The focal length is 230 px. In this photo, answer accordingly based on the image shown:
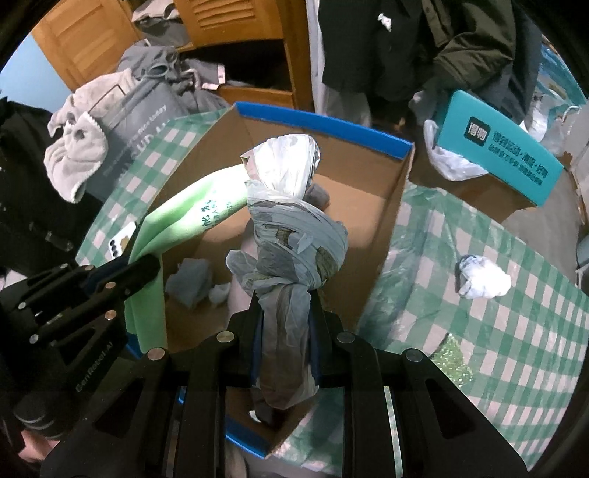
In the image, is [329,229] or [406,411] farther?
[329,229]

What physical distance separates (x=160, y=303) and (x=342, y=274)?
0.198 m

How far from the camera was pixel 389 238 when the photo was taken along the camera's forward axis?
156 mm

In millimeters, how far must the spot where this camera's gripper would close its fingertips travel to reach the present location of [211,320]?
174

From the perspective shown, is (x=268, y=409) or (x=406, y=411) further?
(x=268, y=409)

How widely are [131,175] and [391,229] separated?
0.502 m

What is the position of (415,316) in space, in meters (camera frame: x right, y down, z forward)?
(0.149, 0.089, 0.217)

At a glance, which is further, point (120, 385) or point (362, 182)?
point (362, 182)

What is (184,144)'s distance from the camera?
41.1cm

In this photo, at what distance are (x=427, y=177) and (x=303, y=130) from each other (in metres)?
0.462

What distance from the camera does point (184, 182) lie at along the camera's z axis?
24.7 cm

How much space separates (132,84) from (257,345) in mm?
737

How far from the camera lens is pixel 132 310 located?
136 mm

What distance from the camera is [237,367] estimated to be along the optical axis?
0.216ft

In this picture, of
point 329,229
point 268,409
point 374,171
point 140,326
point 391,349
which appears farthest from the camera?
point 374,171

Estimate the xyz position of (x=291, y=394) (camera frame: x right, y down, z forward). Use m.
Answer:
(0.003, 0.073, 0.087)

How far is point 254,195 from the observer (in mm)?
116

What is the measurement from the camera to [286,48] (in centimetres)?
49.0

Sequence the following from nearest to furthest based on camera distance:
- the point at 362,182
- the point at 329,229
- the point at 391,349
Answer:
the point at 329,229, the point at 391,349, the point at 362,182

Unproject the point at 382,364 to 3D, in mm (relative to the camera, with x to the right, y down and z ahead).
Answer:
(34, 45, 65)

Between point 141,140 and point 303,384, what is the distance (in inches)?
23.12

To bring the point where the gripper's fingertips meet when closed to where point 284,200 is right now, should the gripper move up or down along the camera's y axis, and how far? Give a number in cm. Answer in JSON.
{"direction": "up", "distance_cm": 5.4}

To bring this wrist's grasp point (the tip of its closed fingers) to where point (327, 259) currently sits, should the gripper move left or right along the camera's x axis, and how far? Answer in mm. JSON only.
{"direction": "right", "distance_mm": 19}

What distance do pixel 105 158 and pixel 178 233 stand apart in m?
0.451

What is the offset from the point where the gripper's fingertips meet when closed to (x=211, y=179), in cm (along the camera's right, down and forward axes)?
(-5.1, -7.7, 1.7)

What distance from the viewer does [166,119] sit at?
1.529ft

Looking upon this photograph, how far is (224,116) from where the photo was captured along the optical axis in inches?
9.89
